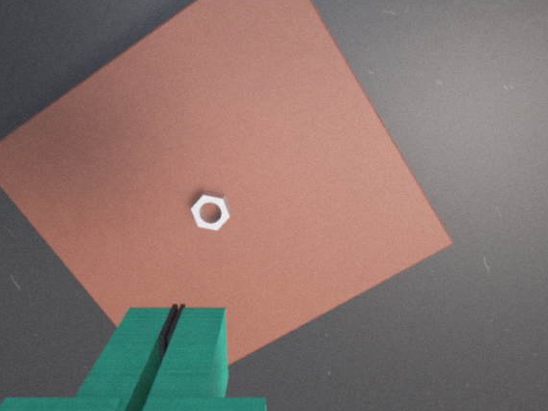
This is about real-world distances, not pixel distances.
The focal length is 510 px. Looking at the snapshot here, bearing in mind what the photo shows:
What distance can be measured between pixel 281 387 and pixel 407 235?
0.439ft

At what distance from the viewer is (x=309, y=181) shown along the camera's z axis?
243 millimetres

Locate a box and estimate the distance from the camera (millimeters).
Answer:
(234, 133), 238 millimeters

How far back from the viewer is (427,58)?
251 mm

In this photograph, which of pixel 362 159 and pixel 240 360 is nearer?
pixel 362 159

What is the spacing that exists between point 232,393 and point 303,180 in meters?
0.155

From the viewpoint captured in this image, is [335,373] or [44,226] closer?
[44,226]

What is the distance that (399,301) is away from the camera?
11.57 inches

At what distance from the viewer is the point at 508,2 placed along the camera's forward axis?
240mm

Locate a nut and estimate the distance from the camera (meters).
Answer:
[208, 220], 0.247 meters

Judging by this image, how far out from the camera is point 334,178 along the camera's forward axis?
9.53 inches

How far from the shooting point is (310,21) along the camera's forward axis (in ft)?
0.723

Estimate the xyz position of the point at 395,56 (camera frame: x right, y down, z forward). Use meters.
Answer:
(0.060, -0.074, 0.251)

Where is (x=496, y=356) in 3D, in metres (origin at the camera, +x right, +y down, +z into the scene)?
(0.133, 0.090, 0.302)

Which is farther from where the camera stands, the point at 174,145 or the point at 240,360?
the point at 240,360

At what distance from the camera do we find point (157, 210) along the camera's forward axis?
0.252 m

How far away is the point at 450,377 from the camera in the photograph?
30.8 centimetres

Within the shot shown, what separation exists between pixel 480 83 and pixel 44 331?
0.286 metres

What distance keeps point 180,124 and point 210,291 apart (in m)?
0.087
